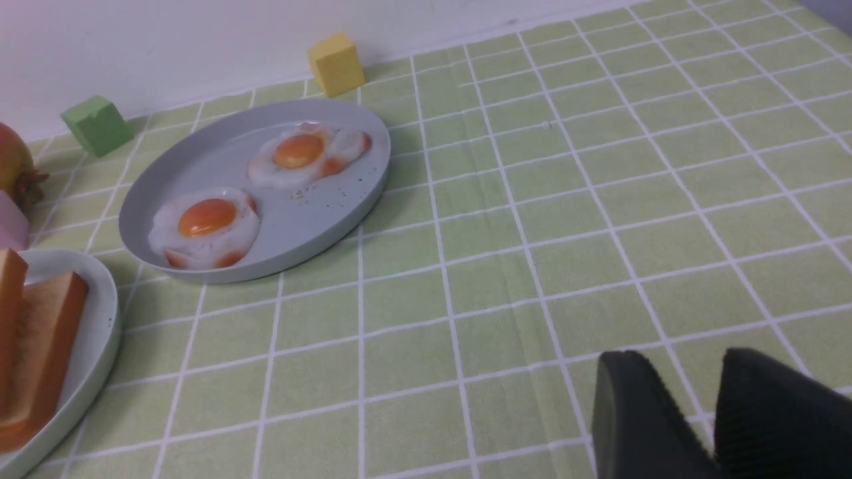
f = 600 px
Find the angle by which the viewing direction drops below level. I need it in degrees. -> 41
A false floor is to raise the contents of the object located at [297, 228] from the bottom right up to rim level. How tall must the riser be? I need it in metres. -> 0.017
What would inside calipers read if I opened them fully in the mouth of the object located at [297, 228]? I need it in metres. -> 0.178
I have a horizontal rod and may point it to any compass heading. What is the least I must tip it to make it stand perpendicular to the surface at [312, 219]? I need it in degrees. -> 89
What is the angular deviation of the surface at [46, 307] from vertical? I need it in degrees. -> 87
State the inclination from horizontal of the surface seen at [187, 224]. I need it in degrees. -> 12
